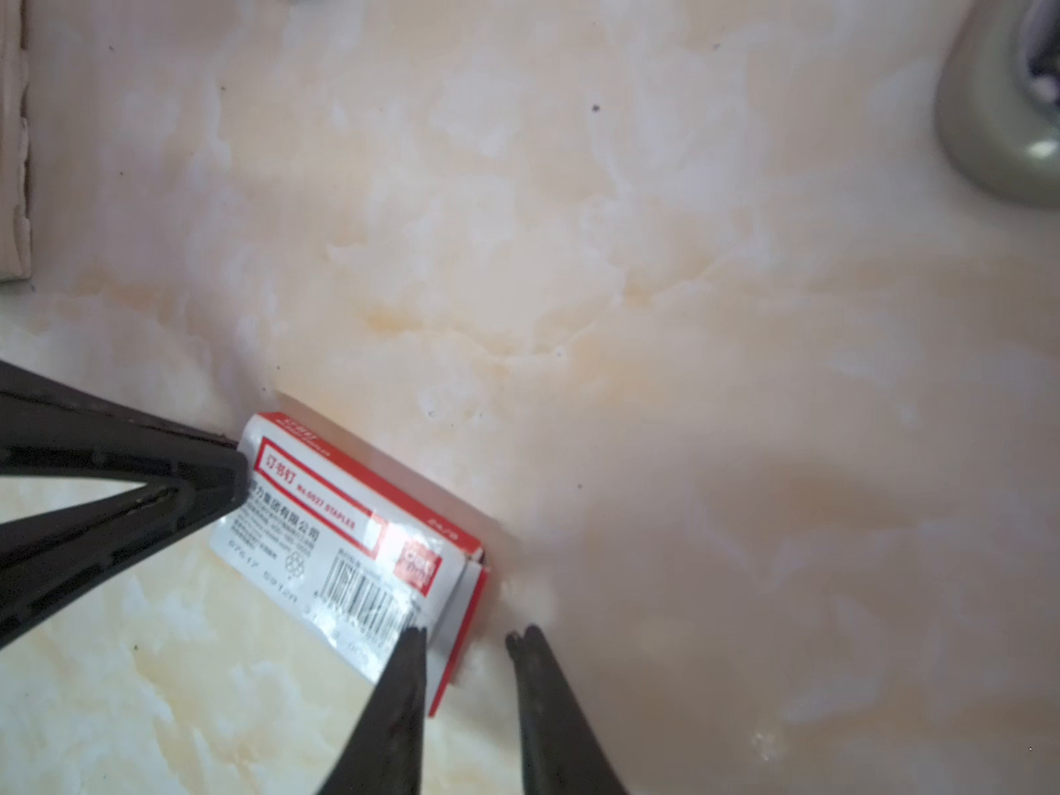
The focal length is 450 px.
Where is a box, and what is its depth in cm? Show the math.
Location: (345, 523)
Edge pixels: (249, 495), (466, 638)
Size in the image = sqrt((466 - 249)^2 + (638 - 495)^2) = 260 px
Physical size: about 6.8 cm
Distance from the camera = focal length * physical size / size in the image = 450 * 6.8 / 260 = 11.8 cm
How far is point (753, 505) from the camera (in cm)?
9.2
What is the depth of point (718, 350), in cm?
9.4
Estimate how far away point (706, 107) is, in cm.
9.5
